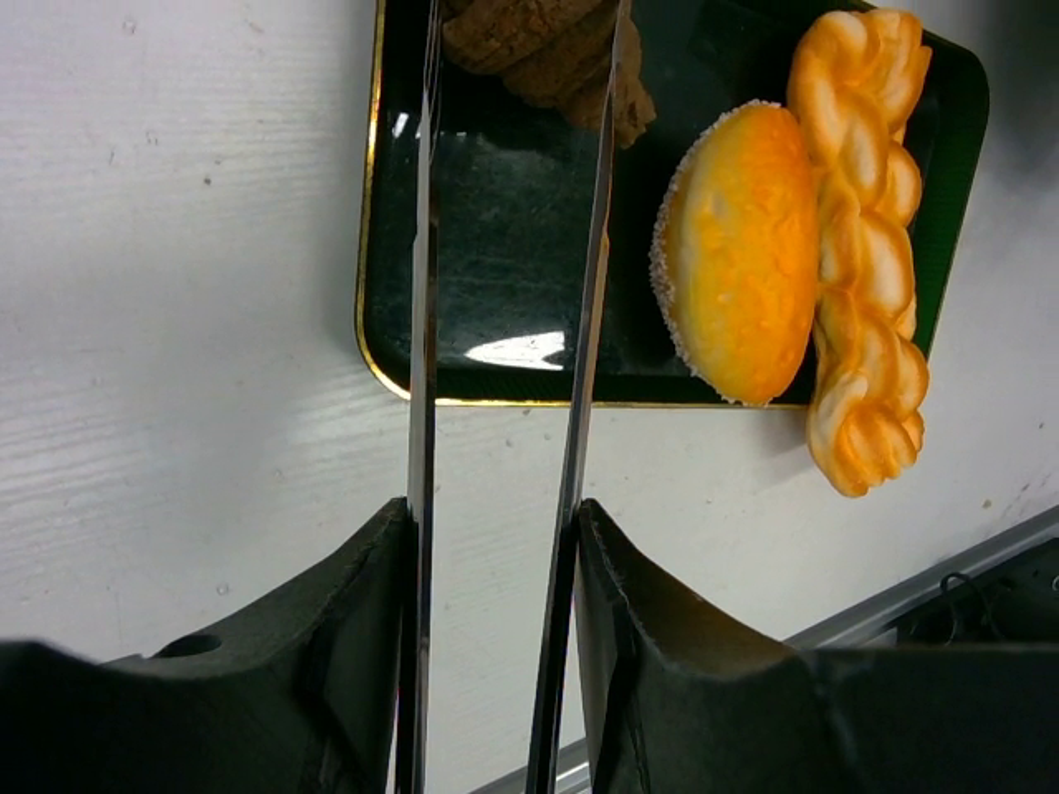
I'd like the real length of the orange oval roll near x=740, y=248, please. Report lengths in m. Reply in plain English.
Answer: The true length of the orange oval roll near x=740, y=248, not its pixel size, is 0.113m.
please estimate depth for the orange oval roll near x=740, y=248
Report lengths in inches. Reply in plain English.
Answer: The z-distance from the camera to the orange oval roll near x=740, y=248 is 9.5in.
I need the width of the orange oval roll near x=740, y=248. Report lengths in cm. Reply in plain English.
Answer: The orange oval roll near x=740, y=248 measures 6.6cm across.
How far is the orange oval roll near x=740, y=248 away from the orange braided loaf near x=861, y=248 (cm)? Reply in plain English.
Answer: distance from the orange oval roll near x=740, y=248 to the orange braided loaf near x=861, y=248 is roughly 8.9cm
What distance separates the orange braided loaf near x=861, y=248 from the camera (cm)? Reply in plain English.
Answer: Seen from the camera, the orange braided loaf near x=861, y=248 lies at a depth of 29.3cm.
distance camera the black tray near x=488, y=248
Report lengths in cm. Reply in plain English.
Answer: The depth of the black tray near x=488, y=248 is 24.9cm.
